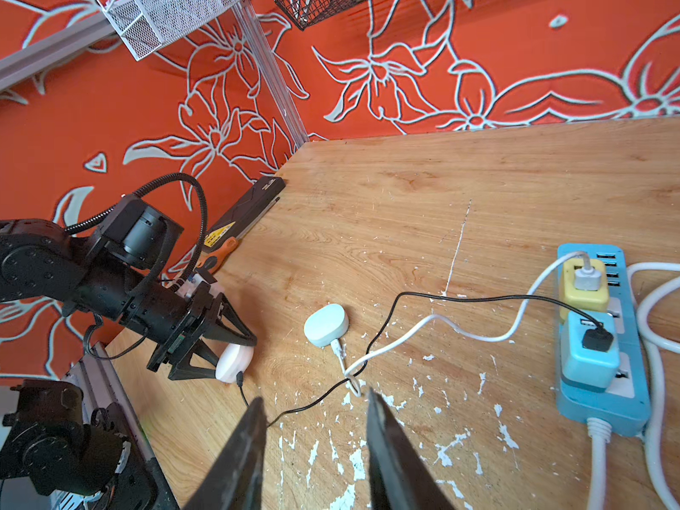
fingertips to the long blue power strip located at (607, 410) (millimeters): 245
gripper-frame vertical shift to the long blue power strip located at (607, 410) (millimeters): down 103
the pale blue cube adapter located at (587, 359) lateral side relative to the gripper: right
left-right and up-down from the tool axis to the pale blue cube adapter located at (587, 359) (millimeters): right 183, then down 63
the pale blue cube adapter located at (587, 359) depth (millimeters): 195
